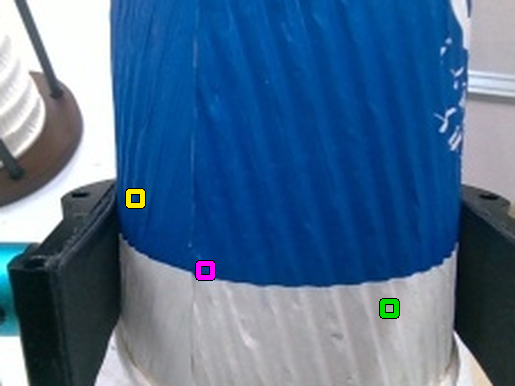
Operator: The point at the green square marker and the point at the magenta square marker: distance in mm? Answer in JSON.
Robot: {"answer_mm": 28}
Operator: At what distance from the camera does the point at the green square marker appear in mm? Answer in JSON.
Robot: {"answer_mm": 73}
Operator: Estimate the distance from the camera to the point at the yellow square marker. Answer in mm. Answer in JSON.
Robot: {"answer_mm": 78}
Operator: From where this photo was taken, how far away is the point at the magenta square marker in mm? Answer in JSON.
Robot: {"answer_mm": 71}
